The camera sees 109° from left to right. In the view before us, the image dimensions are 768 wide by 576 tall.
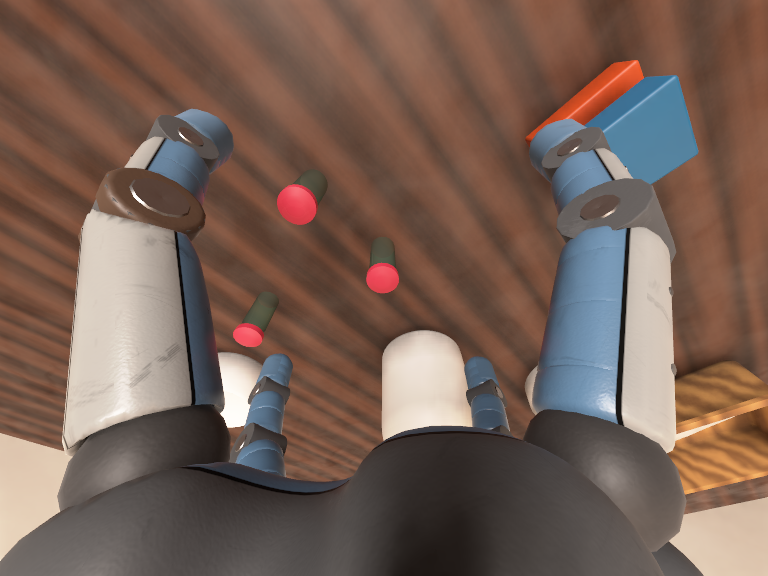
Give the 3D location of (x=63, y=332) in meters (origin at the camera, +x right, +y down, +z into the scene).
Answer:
(-0.371, 0.052, 0.319)

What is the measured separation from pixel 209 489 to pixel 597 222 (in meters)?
0.098

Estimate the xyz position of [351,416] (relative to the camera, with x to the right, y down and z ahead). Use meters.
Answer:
(-0.050, 0.197, 0.423)

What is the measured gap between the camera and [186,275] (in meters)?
0.064

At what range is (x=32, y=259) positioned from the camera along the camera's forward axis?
263mm

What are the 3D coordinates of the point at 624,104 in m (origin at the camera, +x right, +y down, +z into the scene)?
(0.136, -0.103, 0.155)

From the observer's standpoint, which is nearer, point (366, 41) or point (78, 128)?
point (366, 41)

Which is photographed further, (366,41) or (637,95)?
(366,41)

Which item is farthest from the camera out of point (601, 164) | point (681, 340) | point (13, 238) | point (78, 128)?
point (681, 340)

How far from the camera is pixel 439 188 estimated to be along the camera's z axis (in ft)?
0.741

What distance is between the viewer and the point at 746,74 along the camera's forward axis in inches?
7.23

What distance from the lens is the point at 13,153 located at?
0.689 feet

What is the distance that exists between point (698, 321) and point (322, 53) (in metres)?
0.458

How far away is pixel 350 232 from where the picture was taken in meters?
0.248

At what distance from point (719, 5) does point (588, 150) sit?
194mm

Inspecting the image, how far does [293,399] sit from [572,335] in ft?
1.339

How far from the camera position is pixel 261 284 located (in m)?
0.281

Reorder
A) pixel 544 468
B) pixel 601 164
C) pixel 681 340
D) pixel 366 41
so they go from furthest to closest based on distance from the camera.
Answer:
1. pixel 681 340
2. pixel 366 41
3. pixel 601 164
4. pixel 544 468

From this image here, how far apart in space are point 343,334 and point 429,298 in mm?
109

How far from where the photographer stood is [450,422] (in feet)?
0.757

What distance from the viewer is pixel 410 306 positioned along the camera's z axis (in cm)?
29.8

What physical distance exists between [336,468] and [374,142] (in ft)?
1.849
